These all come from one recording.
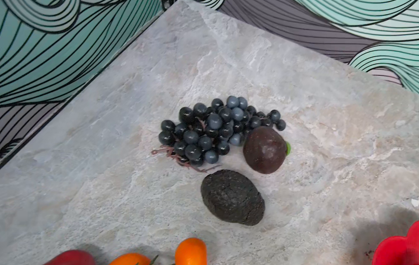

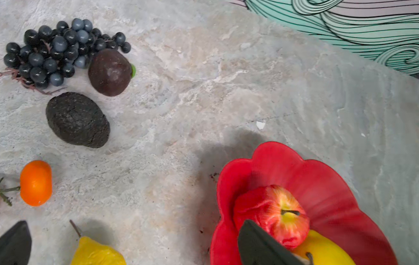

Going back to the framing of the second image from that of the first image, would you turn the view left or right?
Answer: right
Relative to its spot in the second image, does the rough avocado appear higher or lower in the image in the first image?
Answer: lower
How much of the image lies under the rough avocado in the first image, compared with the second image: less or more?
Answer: less
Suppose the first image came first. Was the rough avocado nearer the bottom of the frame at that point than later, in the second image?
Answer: yes
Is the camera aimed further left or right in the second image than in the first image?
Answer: right
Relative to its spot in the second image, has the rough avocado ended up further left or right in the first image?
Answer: right
